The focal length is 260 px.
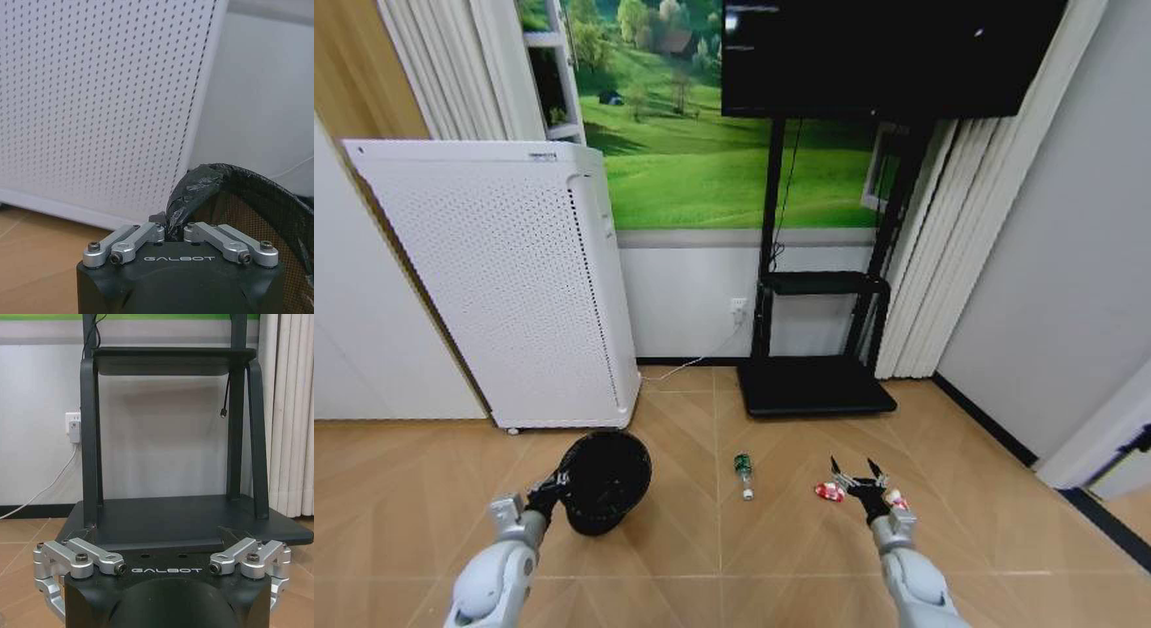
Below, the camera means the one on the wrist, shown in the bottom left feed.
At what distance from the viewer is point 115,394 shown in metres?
1.01

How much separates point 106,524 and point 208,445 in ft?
1.82

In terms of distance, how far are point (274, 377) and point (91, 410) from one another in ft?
2.15

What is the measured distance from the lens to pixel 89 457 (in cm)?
74.4

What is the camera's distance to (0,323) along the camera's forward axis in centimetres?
93.4

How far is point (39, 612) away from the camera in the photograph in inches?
20.56

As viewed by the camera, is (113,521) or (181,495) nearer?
(113,521)

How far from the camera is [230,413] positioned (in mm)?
968

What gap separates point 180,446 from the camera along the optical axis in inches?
42.27

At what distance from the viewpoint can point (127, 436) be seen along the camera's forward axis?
1.05 meters

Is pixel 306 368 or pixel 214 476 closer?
pixel 306 368

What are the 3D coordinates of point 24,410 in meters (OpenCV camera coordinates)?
(-0.527, -0.244, 0.993)

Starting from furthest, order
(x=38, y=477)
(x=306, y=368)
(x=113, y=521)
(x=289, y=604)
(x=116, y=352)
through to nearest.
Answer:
(x=38, y=477) → (x=306, y=368) → (x=113, y=521) → (x=116, y=352) → (x=289, y=604)

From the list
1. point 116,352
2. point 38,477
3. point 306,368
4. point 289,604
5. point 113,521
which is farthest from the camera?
point 38,477

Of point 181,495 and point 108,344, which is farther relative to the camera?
point 181,495

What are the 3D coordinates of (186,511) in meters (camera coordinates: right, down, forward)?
(0.100, 0.139, 0.889)

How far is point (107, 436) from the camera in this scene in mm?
1038

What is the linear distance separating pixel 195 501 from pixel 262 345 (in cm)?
62.0

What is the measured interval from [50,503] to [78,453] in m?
0.25

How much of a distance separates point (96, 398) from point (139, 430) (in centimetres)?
23.5

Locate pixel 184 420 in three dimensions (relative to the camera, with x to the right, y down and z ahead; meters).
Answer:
(0.113, -0.208, 1.058)

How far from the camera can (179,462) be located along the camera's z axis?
1084 millimetres

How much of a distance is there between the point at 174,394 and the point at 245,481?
0.46 meters
